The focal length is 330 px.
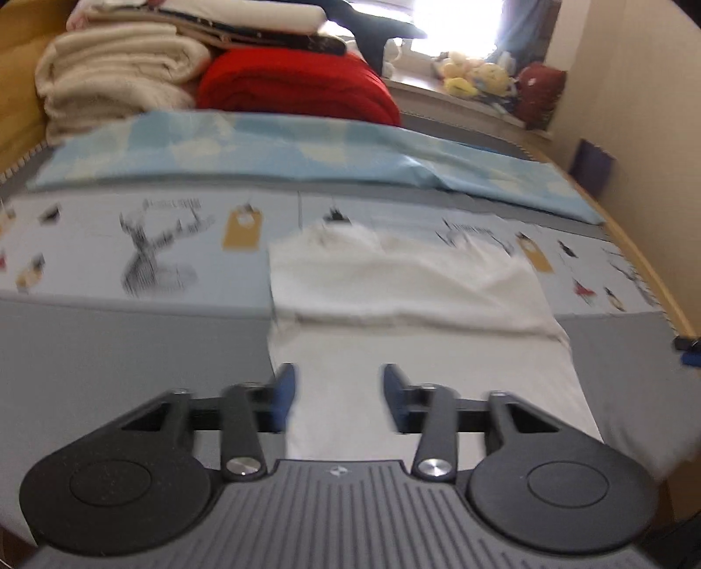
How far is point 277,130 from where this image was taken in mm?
755

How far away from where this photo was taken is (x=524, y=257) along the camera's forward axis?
63.8 cm

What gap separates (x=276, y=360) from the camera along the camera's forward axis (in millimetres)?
369

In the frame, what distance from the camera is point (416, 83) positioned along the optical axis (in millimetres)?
1236

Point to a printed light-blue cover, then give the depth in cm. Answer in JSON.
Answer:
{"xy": [154, 245], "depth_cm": 46.4}

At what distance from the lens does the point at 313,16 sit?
659 mm

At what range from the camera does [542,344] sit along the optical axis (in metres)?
0.461

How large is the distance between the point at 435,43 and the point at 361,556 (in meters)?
2.481

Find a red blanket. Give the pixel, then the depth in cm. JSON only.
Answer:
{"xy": [298, 83], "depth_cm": 70.4}

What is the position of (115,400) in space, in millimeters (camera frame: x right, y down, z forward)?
(-255, 119, 286)

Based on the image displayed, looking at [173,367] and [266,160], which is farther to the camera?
[266,160]

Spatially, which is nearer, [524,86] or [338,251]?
[338,251]

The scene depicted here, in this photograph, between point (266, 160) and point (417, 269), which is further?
point (266, 160)

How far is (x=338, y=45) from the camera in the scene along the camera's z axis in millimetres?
751

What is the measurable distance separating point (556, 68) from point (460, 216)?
50.36 inches

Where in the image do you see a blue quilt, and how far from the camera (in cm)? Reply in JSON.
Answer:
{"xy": [263, 149], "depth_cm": 70.7}

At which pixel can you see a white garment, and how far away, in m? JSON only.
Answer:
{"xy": [408, 302], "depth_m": 0.468}

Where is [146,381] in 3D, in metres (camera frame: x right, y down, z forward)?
(-0.223, 0.099, 0.313)

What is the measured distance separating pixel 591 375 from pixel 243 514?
597 millimetres

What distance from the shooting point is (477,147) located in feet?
3.289

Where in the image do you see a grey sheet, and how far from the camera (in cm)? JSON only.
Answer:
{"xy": [110, 350], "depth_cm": 32.5}

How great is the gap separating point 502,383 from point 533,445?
387 millimetres
